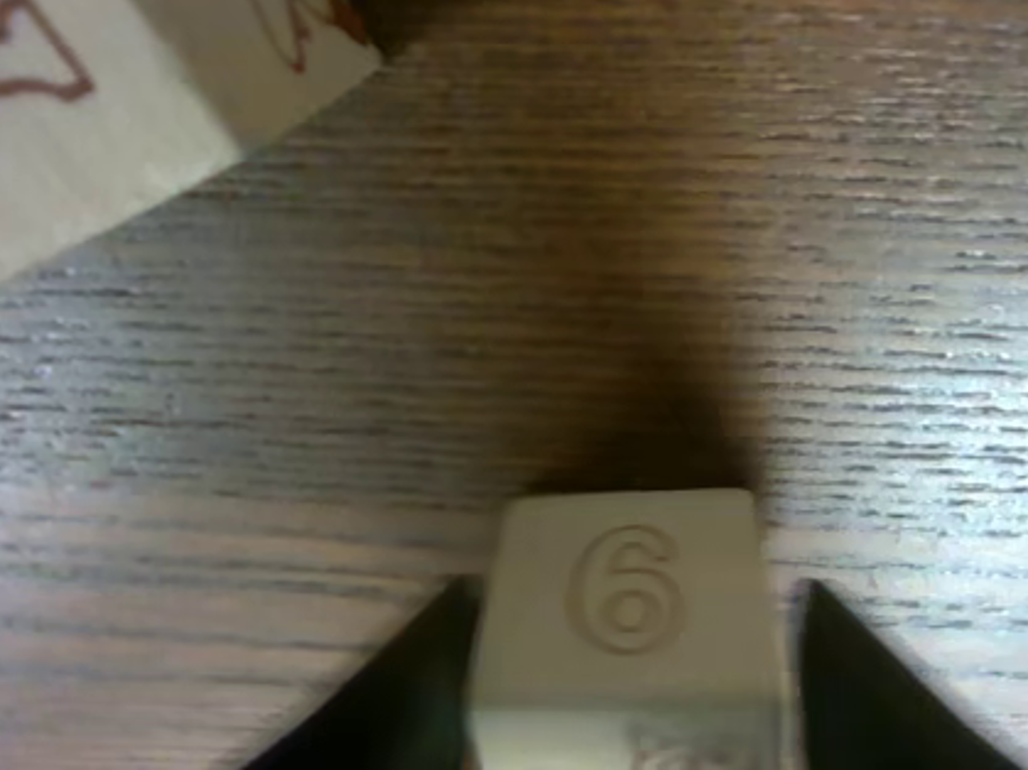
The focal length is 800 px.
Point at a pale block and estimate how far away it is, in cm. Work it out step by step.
Pixel: (626, 663)
Opposite edges: (482, 630), (774, 630)
Span in the image = 774 - 482 = 292 px
True span ≈ 3.0 cm
Depth = focal length × true span / span in the image = 800 × 3.0 / 292 = 8.2 cm
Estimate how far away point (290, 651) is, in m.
0.116
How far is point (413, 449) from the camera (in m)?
0.098
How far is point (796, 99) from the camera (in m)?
0.077
